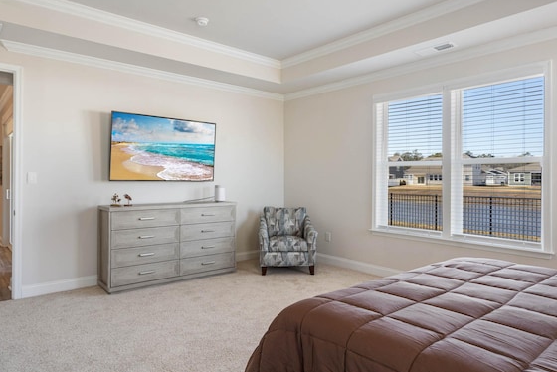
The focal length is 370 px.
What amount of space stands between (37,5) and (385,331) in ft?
12.8

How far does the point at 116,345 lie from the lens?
275cm

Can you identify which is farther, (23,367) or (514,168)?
(514,168)

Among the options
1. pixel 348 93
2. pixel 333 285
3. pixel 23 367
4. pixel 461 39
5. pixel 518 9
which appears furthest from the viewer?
pixel 348 93

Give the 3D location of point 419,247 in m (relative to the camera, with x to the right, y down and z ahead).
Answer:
(1.65, 0.71, 4.36)

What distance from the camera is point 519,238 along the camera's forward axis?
3639 mm

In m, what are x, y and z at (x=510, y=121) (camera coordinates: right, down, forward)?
(2.28, -0.63, 3.67)

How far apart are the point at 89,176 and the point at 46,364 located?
7.49ft

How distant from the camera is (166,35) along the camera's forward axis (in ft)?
13.5

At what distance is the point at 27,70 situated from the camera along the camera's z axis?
383cm

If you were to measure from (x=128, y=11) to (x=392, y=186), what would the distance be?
3.54 metres

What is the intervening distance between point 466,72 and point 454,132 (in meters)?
0.64

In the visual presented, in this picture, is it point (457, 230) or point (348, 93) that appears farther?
point (348, 93)

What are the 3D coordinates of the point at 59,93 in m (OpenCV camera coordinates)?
(-2.37, -1.01, 4.03)

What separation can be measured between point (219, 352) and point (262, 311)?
2.86 feet

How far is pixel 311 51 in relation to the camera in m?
4.67

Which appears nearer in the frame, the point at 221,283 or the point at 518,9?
the point at 518,9

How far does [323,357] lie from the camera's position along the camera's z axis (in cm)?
151

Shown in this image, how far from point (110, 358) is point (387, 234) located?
131 inches

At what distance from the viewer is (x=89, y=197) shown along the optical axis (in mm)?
4250

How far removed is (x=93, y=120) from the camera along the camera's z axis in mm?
4272

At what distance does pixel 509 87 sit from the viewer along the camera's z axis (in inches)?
145

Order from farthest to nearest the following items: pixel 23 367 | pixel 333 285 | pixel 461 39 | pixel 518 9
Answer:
pixel 333 285 → pixel 461 39 → pixel 518 9 → pixel 23 367
